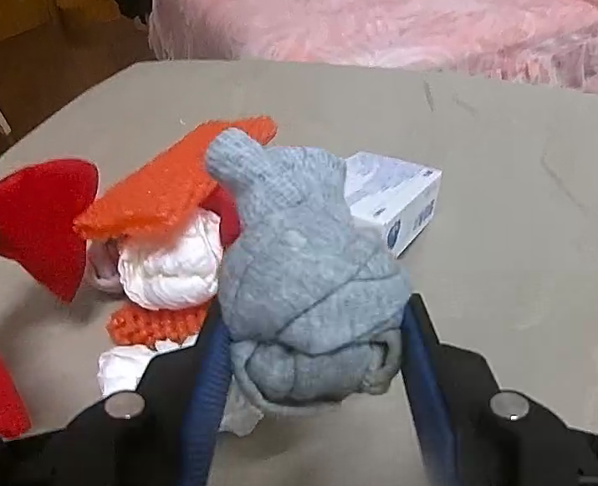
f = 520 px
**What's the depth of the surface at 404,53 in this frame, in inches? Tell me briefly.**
From where the picture was taken, the surface at 404,53 is about 25.3 in away.

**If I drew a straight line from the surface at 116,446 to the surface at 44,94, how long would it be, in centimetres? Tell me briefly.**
A string stretched from the surface at 116,446 to the surface at 44,94 would measure 240.0 cm.

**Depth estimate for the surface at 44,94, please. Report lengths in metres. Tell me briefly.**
Along the camera's viewing axis, the surface at 44,94 is 2.069 m out.

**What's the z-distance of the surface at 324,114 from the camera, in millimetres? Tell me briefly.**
From where the picture was taken, the surface at 324,114 is about 426 mm away.

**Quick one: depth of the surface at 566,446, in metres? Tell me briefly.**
The distance between the lens and the surface at 566,446 is 0.066 m.

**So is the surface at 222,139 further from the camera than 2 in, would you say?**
Yes

